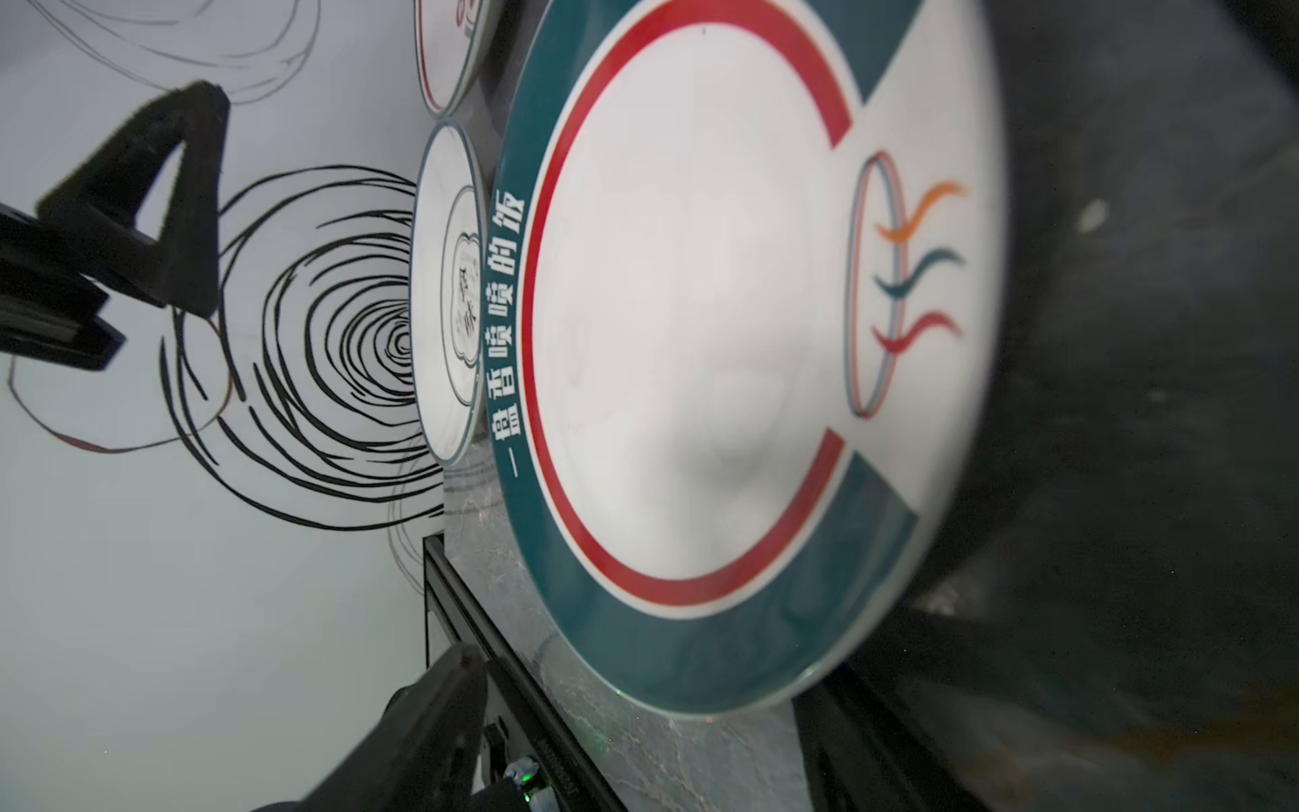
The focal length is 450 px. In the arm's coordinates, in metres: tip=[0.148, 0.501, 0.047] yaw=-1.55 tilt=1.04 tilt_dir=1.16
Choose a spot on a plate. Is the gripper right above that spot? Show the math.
Plate: at (448, 204)
Where the gripper would land: (713, 633)
Gap right in the picture ≈ -0.284 m
Gap up in the picture ≈ 0.162 m
Picture right, in the arm's axes = (cos(yaw), sin(yaw)) = (cos(-1.55), sin(-1.55)) = (0.021, -1.000)
Picture up, in the arm's axes = (-sin(yaw), cos(yaw)) = (1.000, 0.021)
Move = gap right × picture right + gap up × picture up = -0.284 × (0.021, -1.000) + 0.162 × (1.000, 0.021) = (0.156, 0.287) m
New position = tip + move = (0.148, 0.501) + (0.156, 0.287) = (0.304, 0.788) m
Length of the move = √(0.156² + 0.287²) = 0.327 m
Lined up (within 0.02 m)? 0.327 ≥ 0.02, so no
